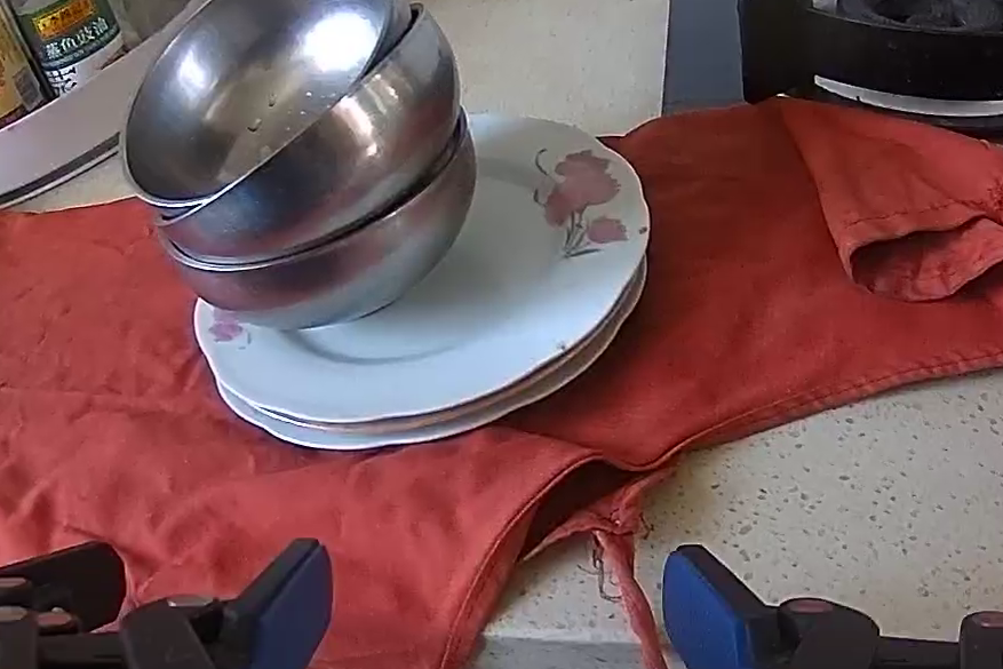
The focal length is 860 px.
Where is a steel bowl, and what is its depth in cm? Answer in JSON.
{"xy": [369, 267], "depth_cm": 26.1}
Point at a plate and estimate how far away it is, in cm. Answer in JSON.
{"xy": [547, 252], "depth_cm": 30.3}
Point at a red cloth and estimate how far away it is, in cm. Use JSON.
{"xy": [14, 396], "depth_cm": 35.6}
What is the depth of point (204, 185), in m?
0.271
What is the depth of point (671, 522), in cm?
24.5
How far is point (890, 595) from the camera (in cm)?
21.2
